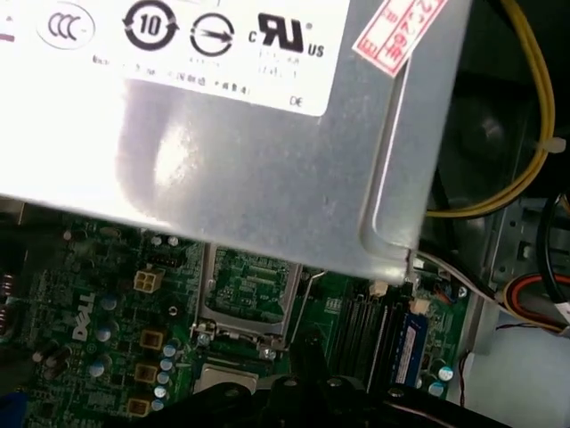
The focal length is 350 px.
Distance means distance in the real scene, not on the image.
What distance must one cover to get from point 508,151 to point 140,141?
215mm

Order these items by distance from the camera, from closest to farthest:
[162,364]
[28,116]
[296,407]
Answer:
[28,116], [296,407], [162,364]

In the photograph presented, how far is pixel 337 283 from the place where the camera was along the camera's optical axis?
0.19 m

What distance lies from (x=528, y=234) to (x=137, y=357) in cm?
22.7

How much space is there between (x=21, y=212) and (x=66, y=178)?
0.478 ft

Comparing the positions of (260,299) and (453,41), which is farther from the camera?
(260,299)

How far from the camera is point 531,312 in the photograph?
170 millimetres

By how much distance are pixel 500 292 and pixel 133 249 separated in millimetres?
192

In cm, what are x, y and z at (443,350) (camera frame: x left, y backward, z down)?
(-8.7, -19.2, 7.3)

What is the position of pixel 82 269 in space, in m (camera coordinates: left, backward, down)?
(0.109, -0.188, 0.028)

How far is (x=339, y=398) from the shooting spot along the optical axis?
0.312 feet

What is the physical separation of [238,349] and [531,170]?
0.16 m

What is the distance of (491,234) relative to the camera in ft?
0.66

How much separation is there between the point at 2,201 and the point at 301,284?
0.15 metres

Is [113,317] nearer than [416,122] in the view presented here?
No

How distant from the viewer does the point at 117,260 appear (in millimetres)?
188

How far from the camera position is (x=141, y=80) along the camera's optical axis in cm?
4.6

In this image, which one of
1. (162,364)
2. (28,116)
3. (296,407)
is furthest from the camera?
(162,364)

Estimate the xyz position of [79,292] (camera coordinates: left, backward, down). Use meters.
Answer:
(0.111, -0.188, 0.040)

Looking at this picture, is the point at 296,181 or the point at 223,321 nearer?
the point at 296,181

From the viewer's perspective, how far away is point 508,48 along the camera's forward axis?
0.19 metres

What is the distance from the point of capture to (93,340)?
18.9cm

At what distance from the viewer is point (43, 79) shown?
46mm
